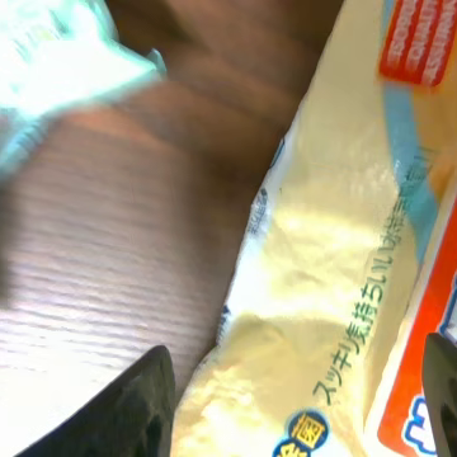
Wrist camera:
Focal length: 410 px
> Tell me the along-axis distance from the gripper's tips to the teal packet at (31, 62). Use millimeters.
approximately 29 mm
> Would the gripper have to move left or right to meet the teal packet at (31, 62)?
left
